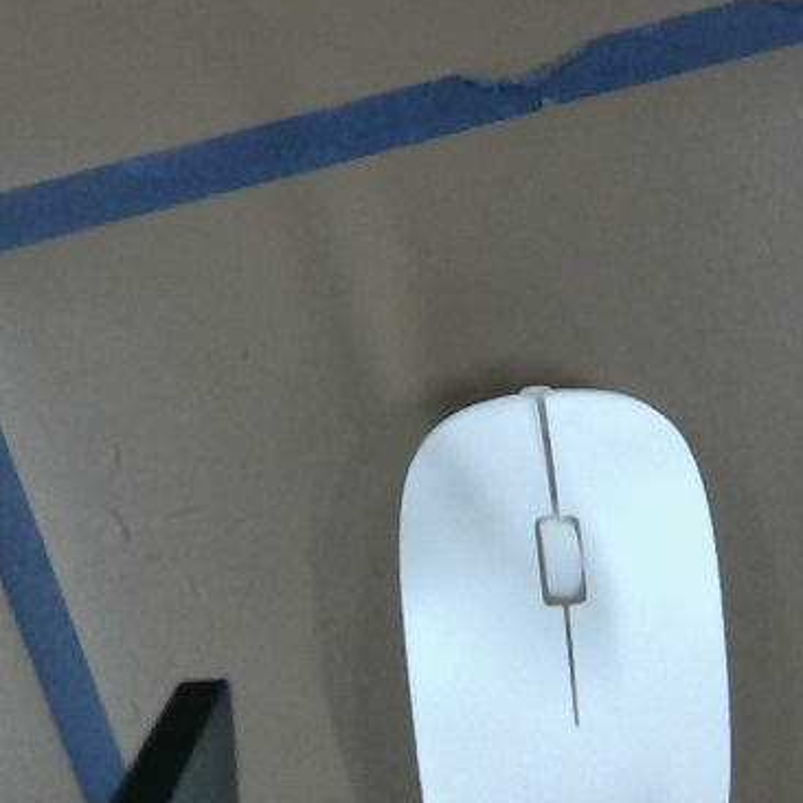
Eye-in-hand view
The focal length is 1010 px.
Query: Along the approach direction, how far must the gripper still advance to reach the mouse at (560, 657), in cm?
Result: 2.7 centimetres.
